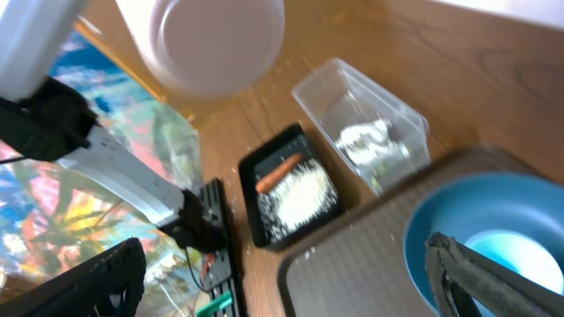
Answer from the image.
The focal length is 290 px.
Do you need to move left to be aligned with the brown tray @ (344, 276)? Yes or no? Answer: no
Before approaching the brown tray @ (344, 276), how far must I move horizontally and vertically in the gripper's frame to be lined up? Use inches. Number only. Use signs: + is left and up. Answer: (-3.9, -11.2)
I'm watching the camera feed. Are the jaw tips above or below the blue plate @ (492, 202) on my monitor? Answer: below
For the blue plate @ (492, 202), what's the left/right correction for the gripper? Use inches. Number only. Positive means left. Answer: -11.2
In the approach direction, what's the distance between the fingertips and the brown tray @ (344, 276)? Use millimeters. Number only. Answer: 259
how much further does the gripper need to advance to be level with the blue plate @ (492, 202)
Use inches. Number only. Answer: 9.9
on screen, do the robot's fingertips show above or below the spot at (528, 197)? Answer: below
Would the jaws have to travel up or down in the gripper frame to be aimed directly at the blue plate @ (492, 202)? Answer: down
